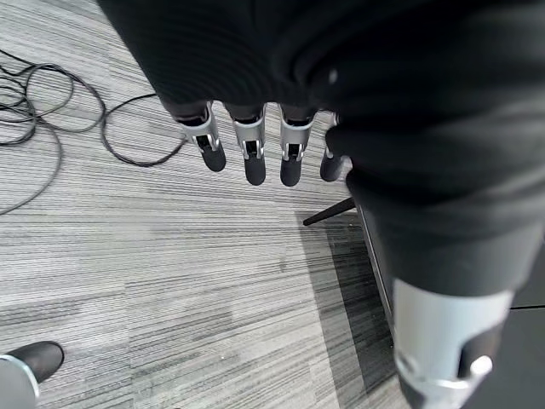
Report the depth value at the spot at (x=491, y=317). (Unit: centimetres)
7.2 cm, roughly.
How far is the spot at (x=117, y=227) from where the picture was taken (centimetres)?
56.6 cm, roughly.
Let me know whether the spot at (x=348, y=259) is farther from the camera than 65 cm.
yes
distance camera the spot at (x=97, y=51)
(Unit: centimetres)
Approximately 63.1 cm.
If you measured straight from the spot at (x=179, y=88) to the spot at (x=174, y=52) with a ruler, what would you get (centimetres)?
That's roughly 1.4 cm.
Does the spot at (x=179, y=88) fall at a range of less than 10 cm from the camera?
yes
